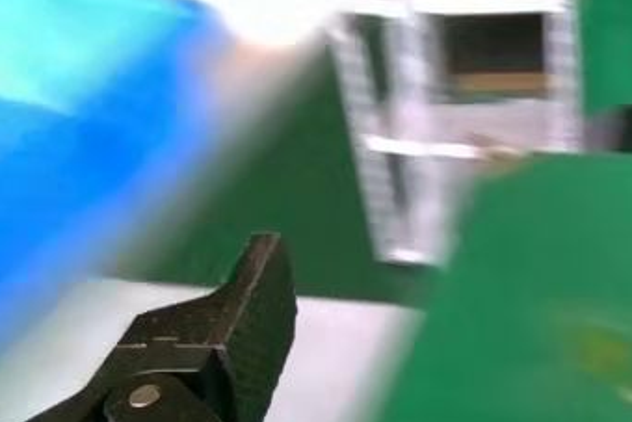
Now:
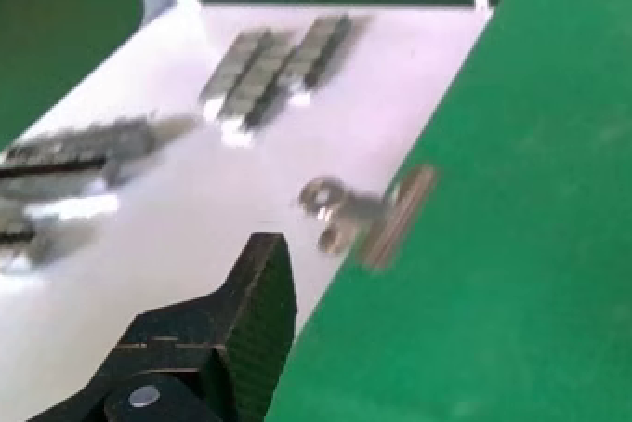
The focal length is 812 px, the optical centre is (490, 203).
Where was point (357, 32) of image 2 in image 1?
hidden
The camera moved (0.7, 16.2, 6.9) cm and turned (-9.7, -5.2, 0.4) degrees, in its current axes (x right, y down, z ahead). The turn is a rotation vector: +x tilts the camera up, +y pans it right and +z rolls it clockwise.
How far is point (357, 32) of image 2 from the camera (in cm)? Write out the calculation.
In image 1: hidden, so can't triangulate
Estimated depth ≈ 83.1 cm
